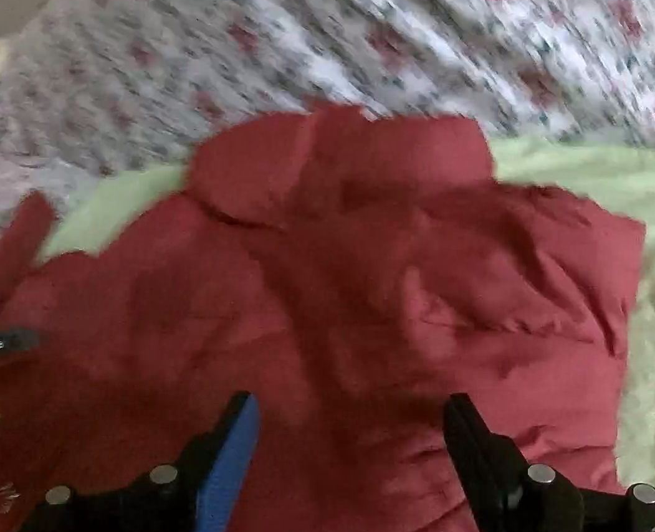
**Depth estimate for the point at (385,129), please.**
27.8 centimetres

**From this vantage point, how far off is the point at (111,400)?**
21.3 centimetres

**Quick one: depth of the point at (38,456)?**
19.2 centimetres

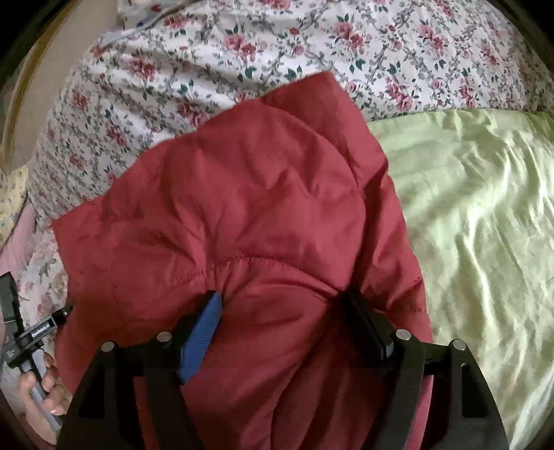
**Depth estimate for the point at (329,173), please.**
11.2 centimetres

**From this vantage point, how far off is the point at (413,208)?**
16.3 centimetres

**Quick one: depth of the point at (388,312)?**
9.4 centimetres

